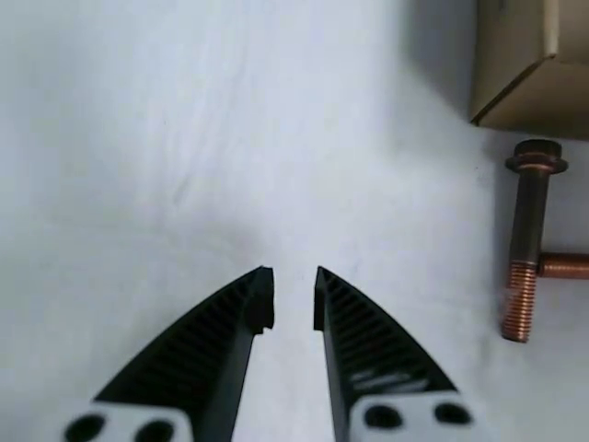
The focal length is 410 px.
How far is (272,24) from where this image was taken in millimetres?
180

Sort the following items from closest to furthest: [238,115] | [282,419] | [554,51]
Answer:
1. [554,51]
2. [282,419]
3. [238,115]

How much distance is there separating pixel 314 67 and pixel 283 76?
0.014m

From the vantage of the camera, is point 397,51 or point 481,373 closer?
point 481,373

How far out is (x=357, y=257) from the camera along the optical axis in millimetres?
160

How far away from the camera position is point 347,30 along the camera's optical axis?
0.588 ft

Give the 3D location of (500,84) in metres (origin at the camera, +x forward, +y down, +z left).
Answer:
(0.147, -0.048, -0.072)

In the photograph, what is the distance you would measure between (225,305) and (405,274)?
0.250ft

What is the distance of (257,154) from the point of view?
168mm

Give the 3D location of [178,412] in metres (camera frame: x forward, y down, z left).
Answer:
(0.075, 0.034, 0.021)

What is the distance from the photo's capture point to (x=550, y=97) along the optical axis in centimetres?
14.2

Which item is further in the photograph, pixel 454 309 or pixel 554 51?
pixel 454 309

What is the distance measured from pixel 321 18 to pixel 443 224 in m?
0.102

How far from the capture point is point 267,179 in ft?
0.545

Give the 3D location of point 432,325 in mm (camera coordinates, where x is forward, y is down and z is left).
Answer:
(155, 39, -51)

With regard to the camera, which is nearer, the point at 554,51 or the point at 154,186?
the point at 554,51

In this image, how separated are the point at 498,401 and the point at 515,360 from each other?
0.63 inches

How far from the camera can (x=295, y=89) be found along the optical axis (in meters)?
0.174

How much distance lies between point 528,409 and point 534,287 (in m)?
0.044

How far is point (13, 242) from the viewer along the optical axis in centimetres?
16.1

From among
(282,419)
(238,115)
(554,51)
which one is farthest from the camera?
(238,115)

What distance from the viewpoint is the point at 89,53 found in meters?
0.177

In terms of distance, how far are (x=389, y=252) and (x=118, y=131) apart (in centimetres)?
12.0
